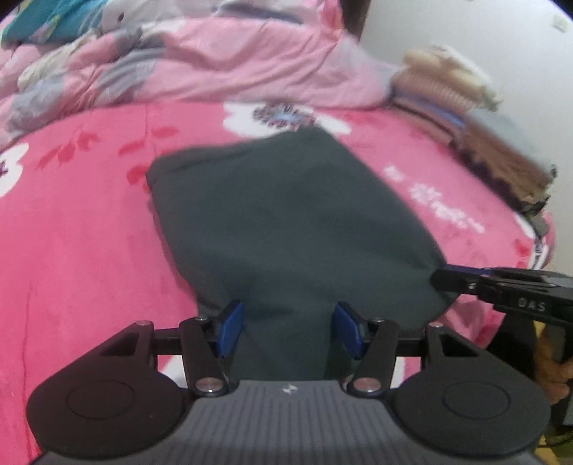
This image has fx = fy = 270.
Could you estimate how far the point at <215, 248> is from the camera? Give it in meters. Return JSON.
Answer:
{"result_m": 0.179}
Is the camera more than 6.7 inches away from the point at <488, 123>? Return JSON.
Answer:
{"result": true}
